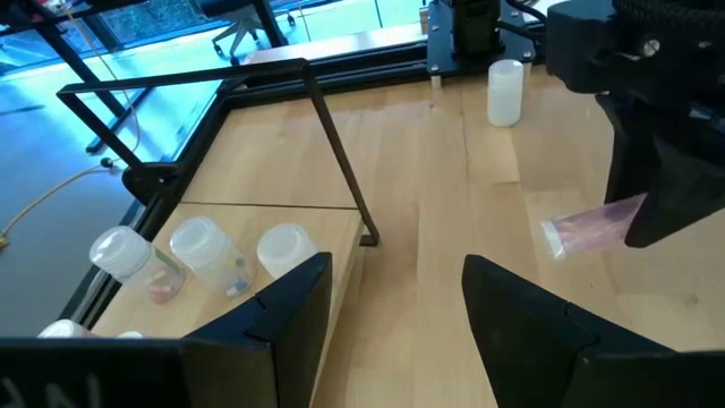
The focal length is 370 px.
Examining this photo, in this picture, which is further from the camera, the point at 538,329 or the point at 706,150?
the point at 706,150

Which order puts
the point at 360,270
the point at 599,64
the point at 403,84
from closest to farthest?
the point at 599,64 → the point at 360,270 → the point at 403,84

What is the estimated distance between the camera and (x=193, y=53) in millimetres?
2836

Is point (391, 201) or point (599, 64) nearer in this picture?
point (599, 64)

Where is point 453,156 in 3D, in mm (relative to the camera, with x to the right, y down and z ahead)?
(91, -52, 378)

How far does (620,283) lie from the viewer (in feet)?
0.848

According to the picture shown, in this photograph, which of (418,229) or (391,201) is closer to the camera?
(418,229)

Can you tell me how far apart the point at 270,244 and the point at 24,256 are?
241.5 cm

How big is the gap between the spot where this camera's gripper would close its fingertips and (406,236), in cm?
22.2

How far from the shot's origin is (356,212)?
0.297 meters

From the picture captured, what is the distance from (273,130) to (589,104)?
0.373 m

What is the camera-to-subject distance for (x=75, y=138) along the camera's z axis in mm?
2633

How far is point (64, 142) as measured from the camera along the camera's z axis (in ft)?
8.696

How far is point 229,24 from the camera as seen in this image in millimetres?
2923

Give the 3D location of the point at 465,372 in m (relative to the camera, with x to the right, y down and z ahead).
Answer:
(0.067, 0.112, 0.247)

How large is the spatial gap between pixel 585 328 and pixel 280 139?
45.0 cm

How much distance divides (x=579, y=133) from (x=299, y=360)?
1.236 ft

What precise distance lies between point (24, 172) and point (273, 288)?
334.1 cm

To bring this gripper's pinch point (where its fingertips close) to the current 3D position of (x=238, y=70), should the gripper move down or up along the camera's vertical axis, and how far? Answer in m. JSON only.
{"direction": "up", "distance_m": 0.098}

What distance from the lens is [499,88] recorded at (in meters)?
0.358

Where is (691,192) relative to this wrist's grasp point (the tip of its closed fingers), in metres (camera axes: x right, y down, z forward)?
(0.150, -0.027, 0.069)

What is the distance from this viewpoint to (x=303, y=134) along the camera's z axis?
46.8 centimetres

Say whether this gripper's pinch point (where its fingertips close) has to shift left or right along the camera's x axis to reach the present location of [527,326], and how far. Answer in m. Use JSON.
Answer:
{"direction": "right", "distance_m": 0.021}

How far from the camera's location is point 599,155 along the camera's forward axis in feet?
1.095

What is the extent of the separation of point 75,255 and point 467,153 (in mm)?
2118

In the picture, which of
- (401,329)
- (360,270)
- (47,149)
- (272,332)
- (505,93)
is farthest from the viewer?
(47,149)

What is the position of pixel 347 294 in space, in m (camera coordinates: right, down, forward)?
(-0.016, 0.072, 0.307)
